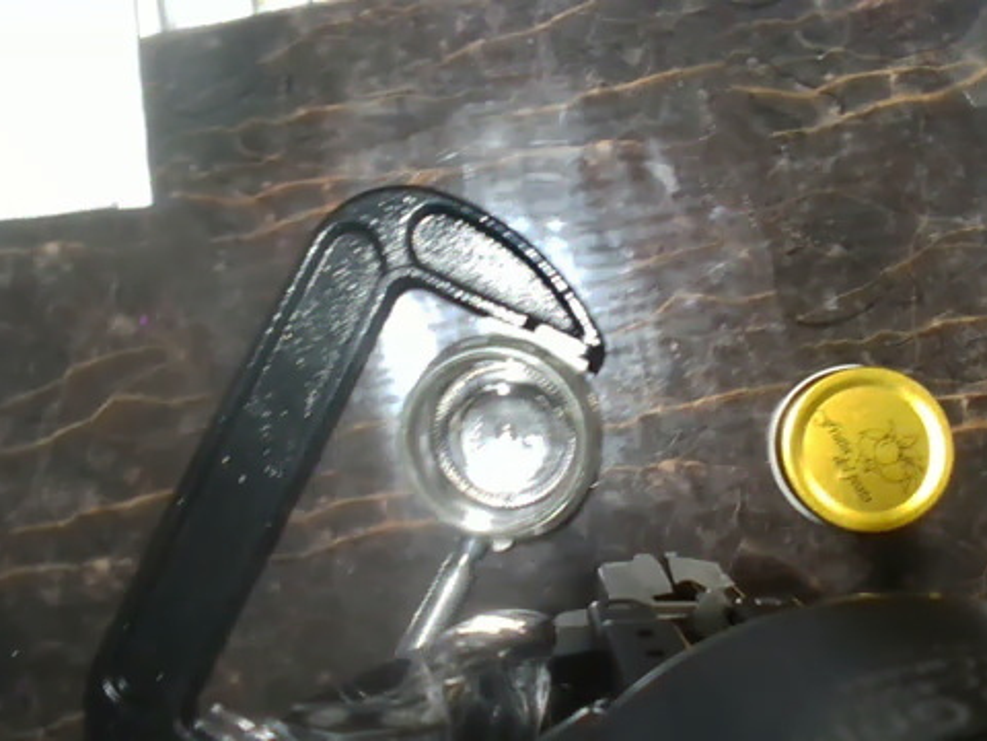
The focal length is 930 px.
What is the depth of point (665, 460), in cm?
41.1
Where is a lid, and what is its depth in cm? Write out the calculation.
Pixel: (866, 453)
Edges: (782, 466), (948, 433)
Apparent span = √((948 - 782)² + (466 - 433)²) = 169 px
Real span ≈ 6.8 cm
Distance = focal length × real span / apparent span = 930 × 6.8 / 169 = 37.4 cm
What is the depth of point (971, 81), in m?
0.412
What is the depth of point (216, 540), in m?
0.414
